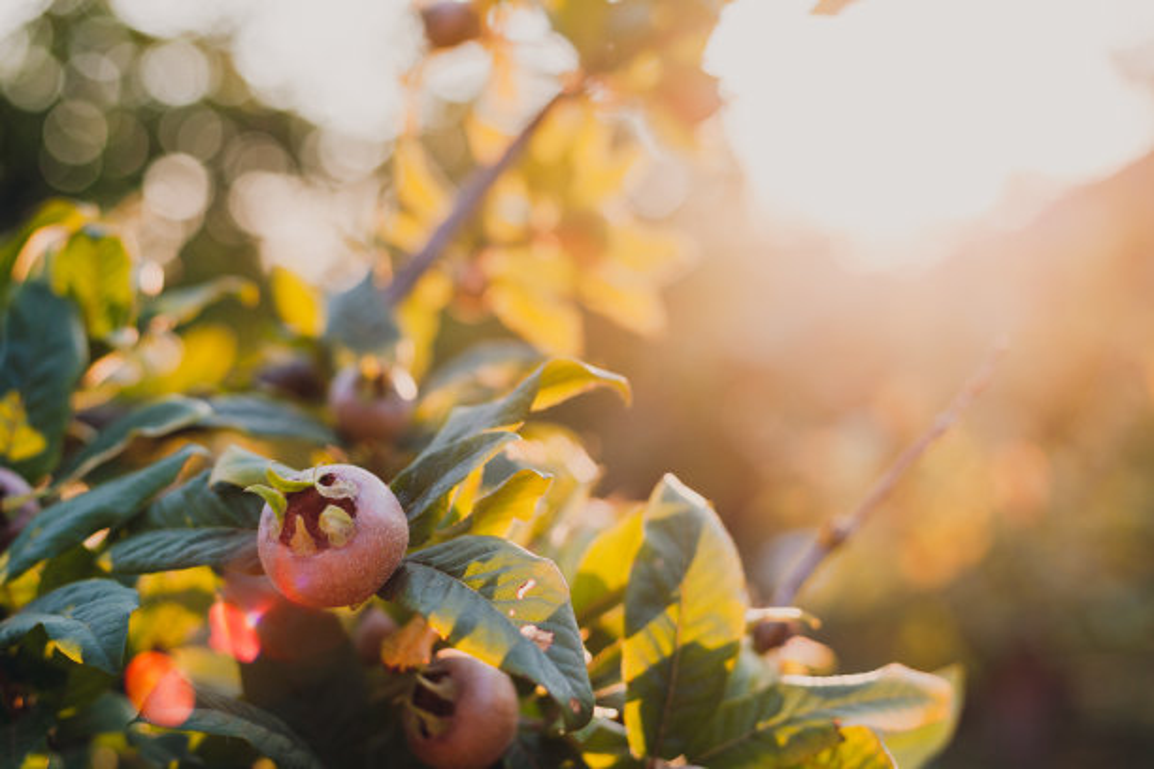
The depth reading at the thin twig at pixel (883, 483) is 39.8cm.
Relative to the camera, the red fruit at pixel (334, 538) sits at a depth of 31.4cm.
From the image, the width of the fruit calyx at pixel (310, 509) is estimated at 2.7cm.
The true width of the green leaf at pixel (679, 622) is 3.2cm.
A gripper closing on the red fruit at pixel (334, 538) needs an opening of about 3.5cm.
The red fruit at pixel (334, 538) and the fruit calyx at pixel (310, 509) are 1.1cm apart.
